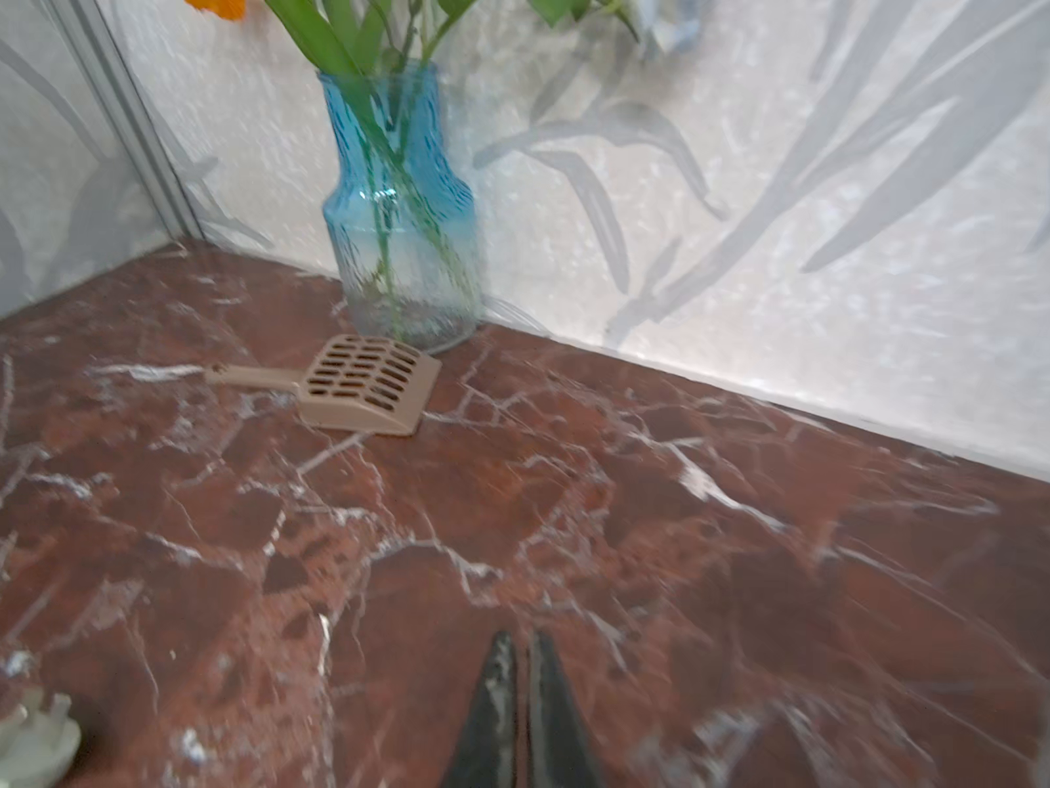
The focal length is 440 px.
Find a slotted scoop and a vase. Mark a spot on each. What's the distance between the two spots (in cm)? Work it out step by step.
Slotted scoop: pixel (366, 386), depth: about 33.8 cm
Vase: pixel (403, 225), depth: about 35.6 cm
Offset in the image plane: about 12.3 cm
Depth offset = 35.6 - 33.8 = 1.8 cm
Straight-line distance = sqrt(offset in the image plane^2 + depth offset^2) = sqrt(12.3^2 + 1.8^2) = 12.4 cm
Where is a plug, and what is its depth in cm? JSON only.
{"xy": [15, 744], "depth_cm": 18.1}
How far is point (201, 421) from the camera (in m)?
0.345
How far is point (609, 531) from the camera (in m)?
0.278
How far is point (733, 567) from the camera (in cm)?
26.2
